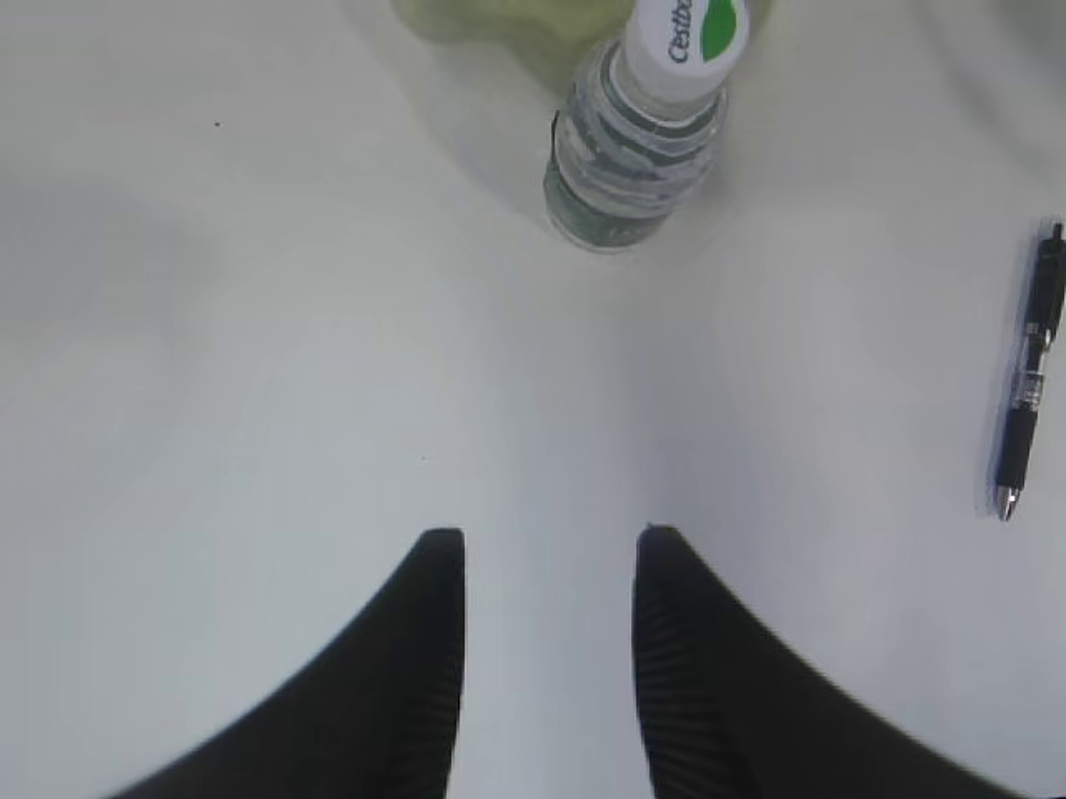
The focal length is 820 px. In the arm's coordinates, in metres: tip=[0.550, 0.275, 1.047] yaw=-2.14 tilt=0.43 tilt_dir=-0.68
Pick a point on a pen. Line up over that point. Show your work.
Pen: at (1050, 278)
Where the gripper would land: (513, 482)
Gap right in the image ≈ 0.258 m
Gap up in the image ≈ 0.100 m
Image right, in the arm's axes = (cos(yaw), sin(yaw)) = (cos(-2.14), sin(-2.14)) = (-0.539, -0.842)
Image up, in the arm's axes = (-sin(yaw), cos(yaw)) = (0.842, -0.539)
Move = gap right · image right + gap up · image up = 0.258 · (-0.539, -0.842) + 0.100 · (0.842, -0.539) = (-0.055, -0.271) m
Goal = tip + move = (0.550, 0.275) + (-0.055, -0.271) = (0.495, 0.004) m
Length of the move = √((-0.055)² + (-0.271)²) = 0.277 m
Lined up to begin with (within 0.02 m)? 0.277 ≥ 0.02, so no
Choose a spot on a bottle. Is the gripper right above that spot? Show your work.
Bottle: at (638, 124)
Where the gripper would land: (513, 482)
Gap right in the image ≈ 0.035 m
Gap up in the image ≈ 0.122 m
Image right, in the arm's axes = (cos(yaw), sin(yaw)) = (cos(-2.14), sin(-2.14)) = (-0.539, -0.842)
Image up, in the arm's axes = (-sin(yaw), cos(yaw)) = (0.842, -0.539)
Move = gap right · image right + gap up · image up = 0.035 · (-0.539, -0.842) + 0.122 · (0.842, -0.539) = (0.084, -0.095) m
Goal = tip + move = (0.550, 0.275) + (0.084, -0.095) = (0.634, 0.180) m
Length of the move = √(0.084² + (-0.095)²) = 0.127 m
Lined up (within 0.02 m)? 0.127 ≥ 0.02, so no
